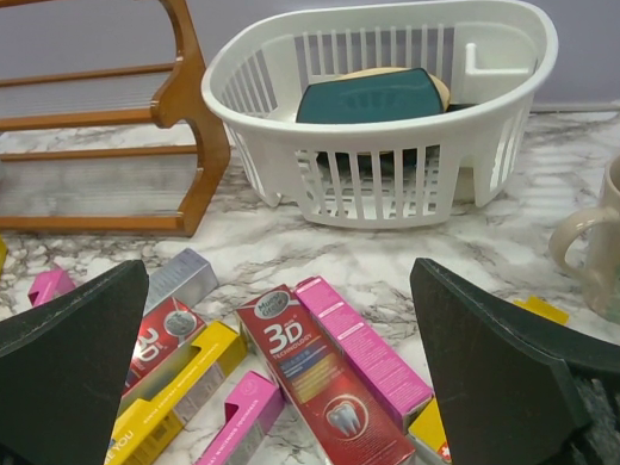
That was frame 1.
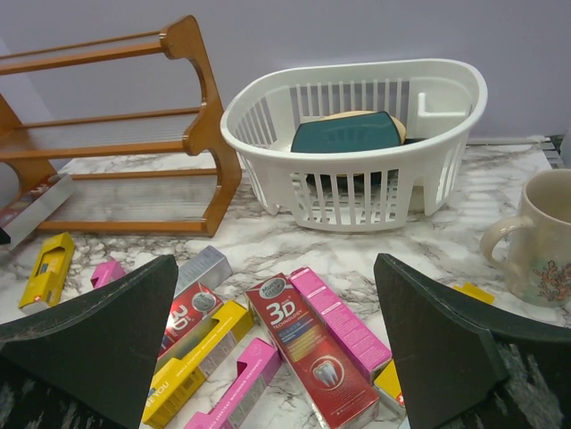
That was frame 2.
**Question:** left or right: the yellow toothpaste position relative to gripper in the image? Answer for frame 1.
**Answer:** Left

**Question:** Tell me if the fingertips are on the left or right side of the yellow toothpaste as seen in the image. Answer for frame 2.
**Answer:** Right

